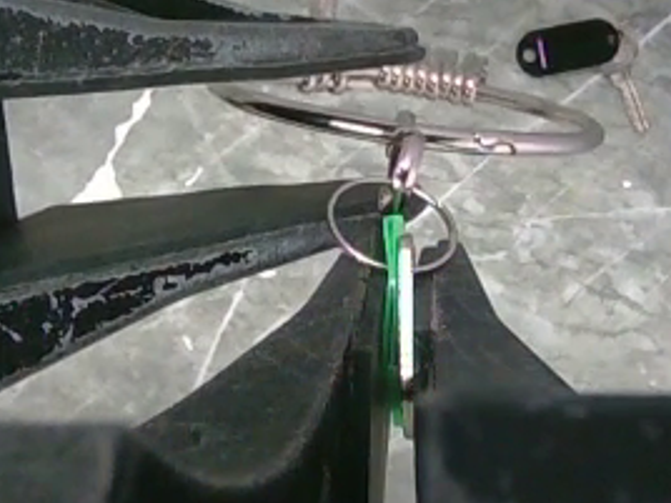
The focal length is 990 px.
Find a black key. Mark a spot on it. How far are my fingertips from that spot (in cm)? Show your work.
Where the fingertips would meet: at (431, 247), depth: about 14.9 cm
Black key: at (579, 43), depth: about 46.0 cm
Ahead = object depth - fingertip depth = 46.0 - 14.9 = 31.1 cm
Right of the fingertips: about 6.3 cm
Down from the fingertips: about -6.0 cm
Total distance = sqrt(ahead^2 + right^2 + down^2) = sqrt(31.1^2 + 6.3^2 + (-6.0)^2) = 32.3 cm
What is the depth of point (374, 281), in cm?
11.8
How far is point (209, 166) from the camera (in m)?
0.44
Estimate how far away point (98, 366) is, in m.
0.43
